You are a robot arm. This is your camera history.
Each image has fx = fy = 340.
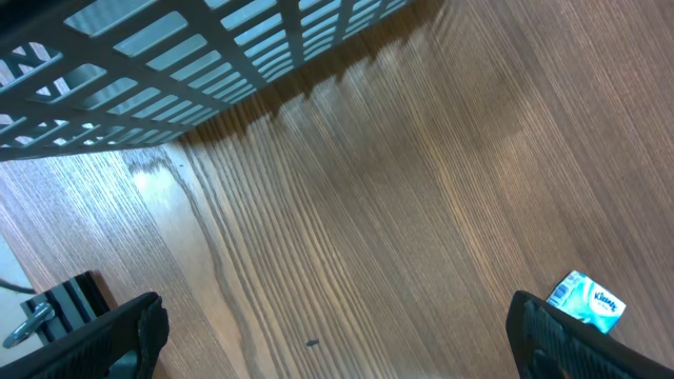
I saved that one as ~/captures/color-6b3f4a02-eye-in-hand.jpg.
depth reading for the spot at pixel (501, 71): 0.341 m.
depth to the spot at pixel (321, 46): 0.286 m.
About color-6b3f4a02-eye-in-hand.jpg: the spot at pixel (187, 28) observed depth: 0.134 m.
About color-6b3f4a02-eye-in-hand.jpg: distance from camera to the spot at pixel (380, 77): 0.339 m.
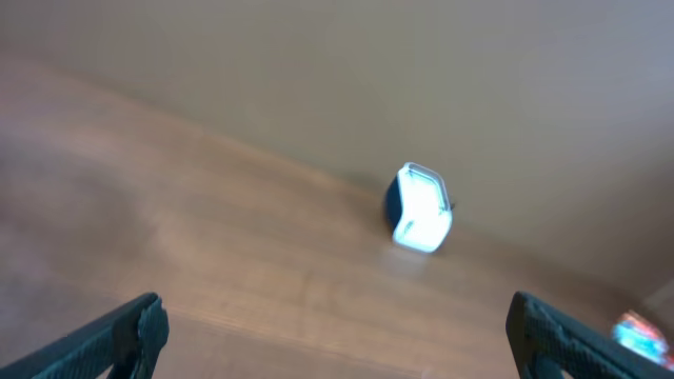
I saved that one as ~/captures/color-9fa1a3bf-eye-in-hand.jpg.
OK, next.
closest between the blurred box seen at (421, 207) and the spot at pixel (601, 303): The blurred box seen at (421, 207).
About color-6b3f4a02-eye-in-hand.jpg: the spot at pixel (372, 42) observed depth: 0.337 m.
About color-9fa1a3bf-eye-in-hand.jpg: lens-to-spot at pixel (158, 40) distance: 0.531 m.
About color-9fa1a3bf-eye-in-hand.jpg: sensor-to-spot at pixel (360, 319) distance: 0.372 m.
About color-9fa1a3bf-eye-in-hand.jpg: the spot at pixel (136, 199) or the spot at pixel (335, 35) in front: The spot at pixel (136, 199).
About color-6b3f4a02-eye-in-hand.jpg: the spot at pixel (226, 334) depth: 0.347 m.
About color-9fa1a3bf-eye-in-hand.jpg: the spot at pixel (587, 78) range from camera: 0.611 m.
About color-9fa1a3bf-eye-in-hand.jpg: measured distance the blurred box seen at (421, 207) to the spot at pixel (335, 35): 0.310 m.
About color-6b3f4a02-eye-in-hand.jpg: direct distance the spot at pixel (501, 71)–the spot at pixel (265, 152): 0.250 m.
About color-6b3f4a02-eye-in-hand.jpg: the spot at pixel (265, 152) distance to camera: 0.340 m.
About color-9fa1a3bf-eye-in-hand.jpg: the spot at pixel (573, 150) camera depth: 0.679 m.
